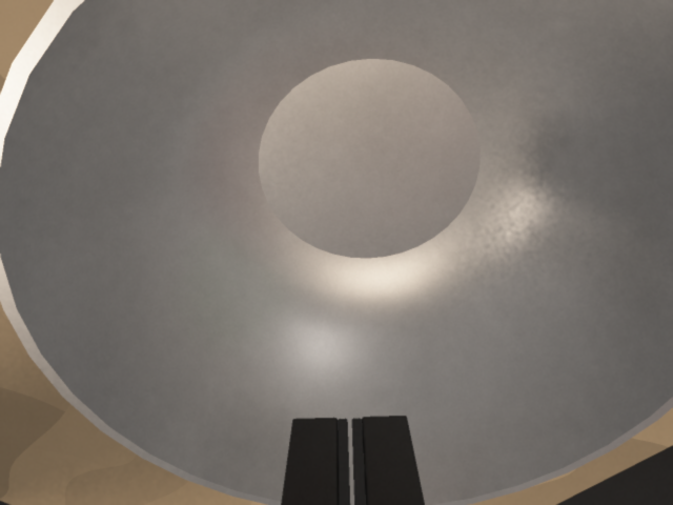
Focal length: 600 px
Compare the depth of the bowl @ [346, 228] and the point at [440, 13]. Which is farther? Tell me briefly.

That's the bowl @ [346, 228].

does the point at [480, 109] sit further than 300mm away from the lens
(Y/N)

N

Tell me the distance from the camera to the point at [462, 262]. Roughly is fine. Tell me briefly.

Looks like 203mm.

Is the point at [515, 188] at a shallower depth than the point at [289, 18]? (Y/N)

N

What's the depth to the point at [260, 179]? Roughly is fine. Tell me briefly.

About 187mm.

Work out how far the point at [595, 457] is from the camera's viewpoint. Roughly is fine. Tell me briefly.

It's 168mm away.

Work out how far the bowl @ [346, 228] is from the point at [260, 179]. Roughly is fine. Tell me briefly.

I'd say 33mm.

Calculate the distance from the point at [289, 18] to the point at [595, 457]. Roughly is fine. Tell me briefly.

They're about 144mm apart.

